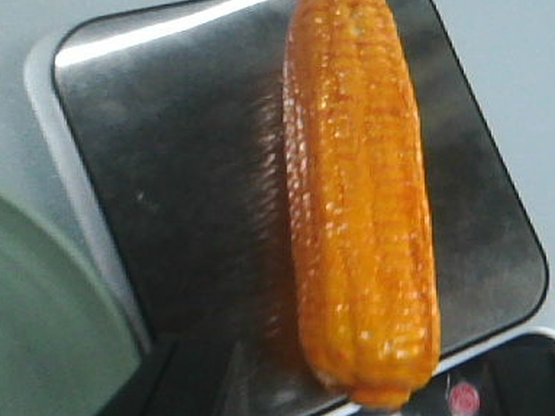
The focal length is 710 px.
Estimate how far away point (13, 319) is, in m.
0.218
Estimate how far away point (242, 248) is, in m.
0.220
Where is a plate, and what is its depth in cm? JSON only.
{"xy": [21, 344], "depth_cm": 21.8}
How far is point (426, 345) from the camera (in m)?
0.190
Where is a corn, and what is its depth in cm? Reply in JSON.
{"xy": [355, 177], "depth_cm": 19.6}
